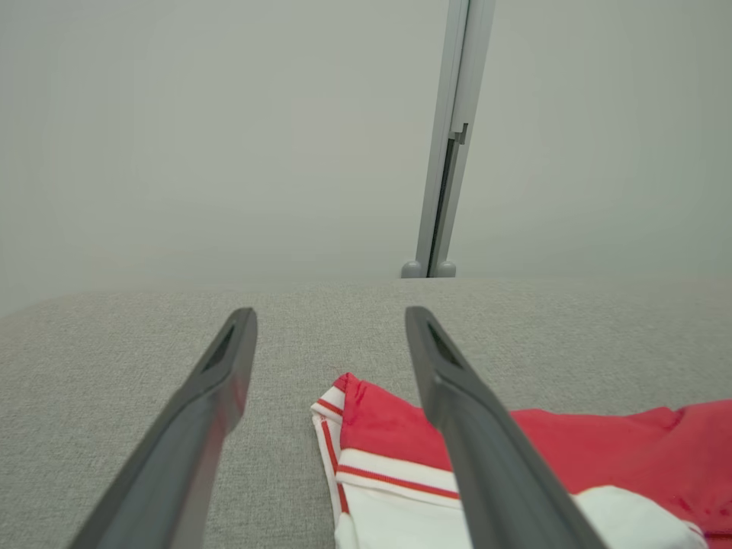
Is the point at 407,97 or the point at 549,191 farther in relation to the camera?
the point at 549,191

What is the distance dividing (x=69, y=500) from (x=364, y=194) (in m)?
0.62

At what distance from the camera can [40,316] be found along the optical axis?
0.36m

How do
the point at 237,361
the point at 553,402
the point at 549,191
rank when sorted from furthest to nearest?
the point at 549,191, the point at 553,402, the point at 237,361

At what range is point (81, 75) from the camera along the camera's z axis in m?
0.57

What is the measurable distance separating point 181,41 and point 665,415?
73.6cm

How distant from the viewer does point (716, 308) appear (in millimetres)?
415

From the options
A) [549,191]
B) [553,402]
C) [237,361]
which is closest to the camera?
[237,361]

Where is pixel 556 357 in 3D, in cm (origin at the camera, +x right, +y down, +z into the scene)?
(15.4, 6.8, 30.9)

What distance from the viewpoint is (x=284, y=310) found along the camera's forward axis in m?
0.37

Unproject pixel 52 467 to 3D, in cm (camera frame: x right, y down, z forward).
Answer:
(-18.5, 11.4, 19.7)

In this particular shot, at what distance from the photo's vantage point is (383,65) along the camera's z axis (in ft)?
2.05

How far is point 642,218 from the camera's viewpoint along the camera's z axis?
80.5 cm

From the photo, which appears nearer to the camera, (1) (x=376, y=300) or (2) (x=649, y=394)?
(2) (x=649, y=394)

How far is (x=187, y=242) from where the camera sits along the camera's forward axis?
0.72 metres

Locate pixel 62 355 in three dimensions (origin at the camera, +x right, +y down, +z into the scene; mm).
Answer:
(-257, 69, 291)

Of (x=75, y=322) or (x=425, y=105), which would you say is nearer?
(x=75, y=322)

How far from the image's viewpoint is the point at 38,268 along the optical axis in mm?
698

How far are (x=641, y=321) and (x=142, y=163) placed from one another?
756mm

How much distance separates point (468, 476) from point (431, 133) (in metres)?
0.69

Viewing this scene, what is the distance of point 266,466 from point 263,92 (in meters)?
0.59

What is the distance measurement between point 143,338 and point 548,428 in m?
0.32

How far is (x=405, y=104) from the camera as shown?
65.5 cm
